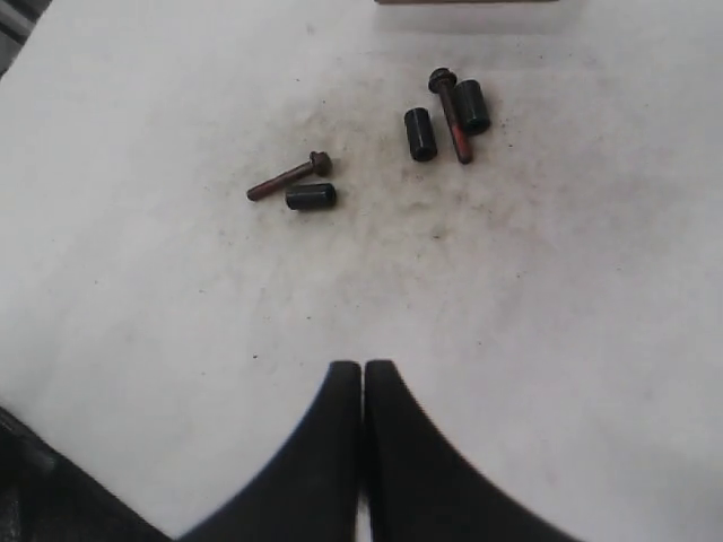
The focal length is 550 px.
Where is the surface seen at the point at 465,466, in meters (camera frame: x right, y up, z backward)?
(0.014, -0.031, -0.078)

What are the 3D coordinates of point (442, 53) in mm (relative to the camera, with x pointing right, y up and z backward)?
(60, 145, -414)

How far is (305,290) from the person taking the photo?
38.9 cm

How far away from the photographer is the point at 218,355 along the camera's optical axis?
401 mm

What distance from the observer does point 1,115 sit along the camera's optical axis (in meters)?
0.678

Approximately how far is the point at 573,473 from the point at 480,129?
0.705 feet

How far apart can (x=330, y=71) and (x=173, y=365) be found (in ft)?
0.868

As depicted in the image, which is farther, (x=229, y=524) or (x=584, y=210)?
(x=584, y=210)

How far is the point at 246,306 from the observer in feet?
1.333

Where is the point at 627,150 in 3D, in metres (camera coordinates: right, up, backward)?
(0.155, 0.056, -0.326)

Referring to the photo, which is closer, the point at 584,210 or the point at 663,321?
the point at 663,321

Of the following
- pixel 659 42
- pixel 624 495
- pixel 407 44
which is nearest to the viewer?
pixel 624 495

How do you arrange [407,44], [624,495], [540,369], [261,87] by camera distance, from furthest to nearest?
[261,87] > [407,44] > [540,369] > [624,495]

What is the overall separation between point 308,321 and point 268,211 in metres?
0.102

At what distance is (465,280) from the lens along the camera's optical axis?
13.38 inches

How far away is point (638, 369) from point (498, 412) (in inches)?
2.94

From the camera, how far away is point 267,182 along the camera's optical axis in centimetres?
43.5

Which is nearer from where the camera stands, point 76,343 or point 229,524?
point 229,524

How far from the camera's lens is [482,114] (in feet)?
1.187

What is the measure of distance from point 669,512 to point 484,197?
7.64 inches

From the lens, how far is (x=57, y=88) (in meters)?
0.644

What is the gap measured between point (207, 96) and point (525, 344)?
0.370 metres

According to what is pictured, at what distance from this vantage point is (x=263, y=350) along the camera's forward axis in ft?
1.266
